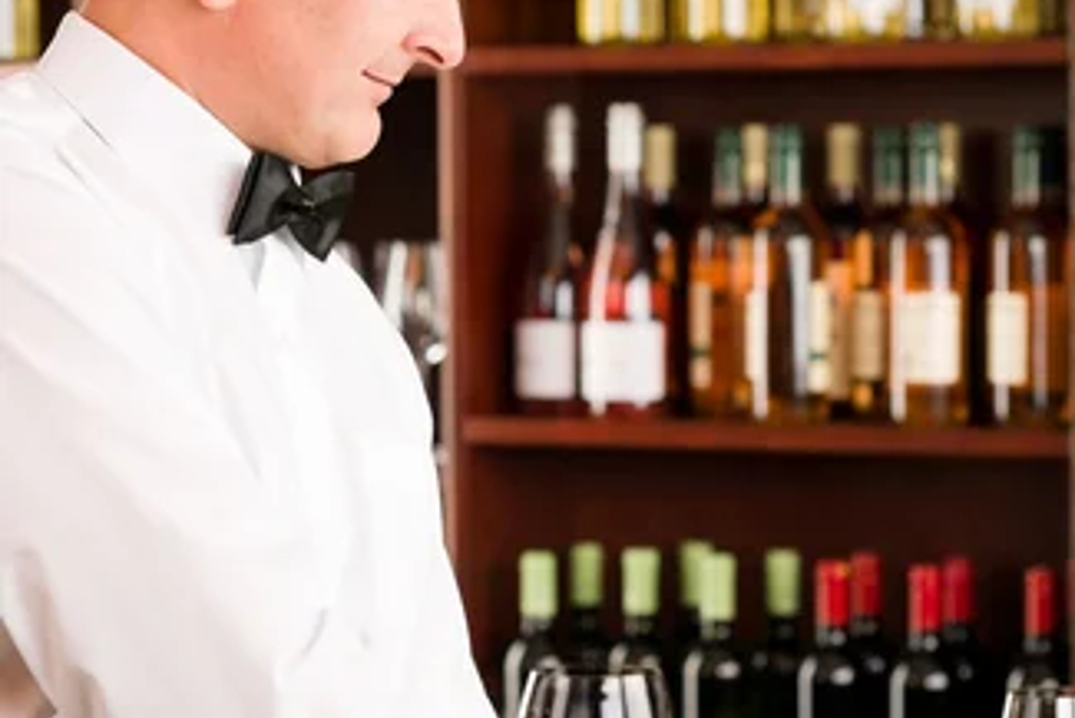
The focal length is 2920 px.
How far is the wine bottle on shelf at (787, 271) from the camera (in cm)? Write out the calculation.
Edge pixels: (787, 125), (787, 419)
Real span ~ 36.0 cm
Span in pixels = 419 - 125 = 294 px
Depth = focal length * real span / span in pixels = 2920 * 36.0 / 294 = 357.6 cm
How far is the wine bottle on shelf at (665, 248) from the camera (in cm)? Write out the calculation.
Edge pixels: (658, 122), (683, 406)
Real span ~ 35.8 cm
Span in pixels = sqrt((683 - 658)**2 + (406 - 122)**2) = 285 px
Depth = focal length * real span / span in pixels = 2920 * 35.8 / 285 = 366.8 cm
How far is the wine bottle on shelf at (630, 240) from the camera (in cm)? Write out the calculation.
Edge pixels: (626, 103), (626, 414)
Real span ~ 38.8 cm
Span in pixels = 414 - 103 = 311 px
Depth = focal length * real span / span in pixels = 2920 * 38.8 / 311 = 364.3 cm
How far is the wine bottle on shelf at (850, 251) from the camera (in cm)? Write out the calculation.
Edge pixels: (840, 122), (852, 414)
Real span ~ 35.6 cm
Span in pixels = sqrt((852 - 840)**2 + (414 - 122)**2) = 292 px
Depth = focal length * real span / span in pixels = 2920 * 35.6 / 292 = 356.0 cm
